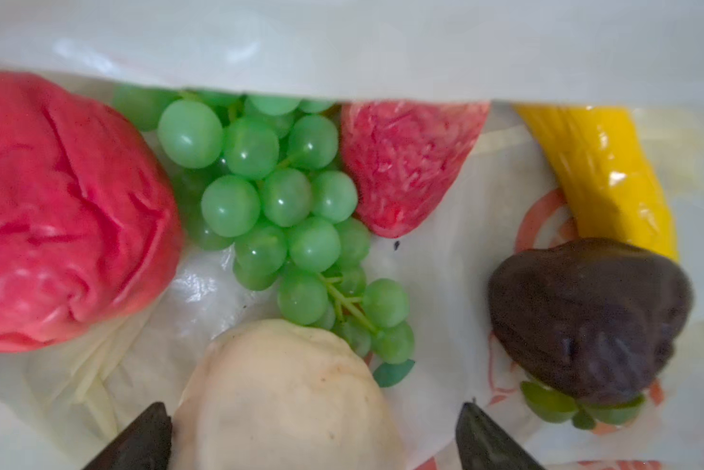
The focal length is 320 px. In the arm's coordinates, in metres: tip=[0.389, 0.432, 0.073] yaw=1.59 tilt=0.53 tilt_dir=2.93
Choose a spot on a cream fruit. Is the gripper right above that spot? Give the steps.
Cream fruit: at (289, 425)
Where the gripper would land: (306, 422)
Offset right in the picture ≈ -0.006 m
Offset up in the picture ≈ 0.004 m
Picture right, in the arm's axes = (cos(yaw), sin(yaw)) = (cos(1.59), sin(1.59)) = (-0.019, 1.000)
Picture up, in the arm's axes = (-sin(yaw), cos(yaw)) = (-1.000, -0.019)
Move = offset right · picture right + offset up · picture up = -0.006 · (-0.019, 1.000) + 0.004 · (-1.000, -0.019) = (-0.004, -0.006) m
Target = tip + move = (0.389, 0.432) + (-0.004, -0.006) = (0.385, 0.426) m
Length of the move = √((-0.004)² + (-0.006)²) = 0.007 m
Lined up (within 0.02 m)? 0.007 < 0.02, so yes
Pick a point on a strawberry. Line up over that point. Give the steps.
Strawberry: at (404, 163)
Where the gripper would land: (306, 422)
Offset right in the picture ≈ 0.036 m
Offset up in the picture ≈ 0.076 m
Picture right, in the arm's axes = (cos(yaw), sin(yaw)) = (cos(1.59), sin(1.59)) = (-0.019, 1.000)
Picture up, in the arm's axes = (-sin(yaw), cos(yaw)) = (-1.000, -0.019)
Move = offset right · picture right + offset up · picture up = 0.036 · (-0.019, 1.000) + 0.076 · (-1.000, -0.019) = (-0.077, 0.035) m
Target = tip + move = (0.389, 0.432) + (-0.077, 0.035) = (0.312, 0.467) m
Length of the move = √((-0.077)² + 0.035²) = 0.085 m
Lined up before the move (within 0.02 m)? 0.085 ≥ 0.02, so no
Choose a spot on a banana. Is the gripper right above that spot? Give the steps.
Banana: at (611, 172)
Where the gripper would land: (306, 422)
Offset right in the picture ≈ 0.134 m
Offset up in the picture ≈ 0.078 m
Picture right, in the arm's axes = (cos(yaw), sin(yaw)) = (cos(1.59), sin(1.59)) = (-0.019, 1.000)
Picture up, in the arm's axes = (-sin(yaw), cos(yaw)) = (-1.000, -0.019)
Move = offset right · picture right + offset up · picture up = 0.134 · (-0.019, 1.000) + 0.078 · (-1.000, -0.019) = (-0.081, 0.133) m
Target = tip + move = (0.389, 0.432) + (-0.081, 0.133) = (0.308, 0.565) m
Length of the move = √((-0.081)² + 0.133²) = 0.156 m
Lined up (within 0.02 m)? 0.156 ≥ 0.02, so no
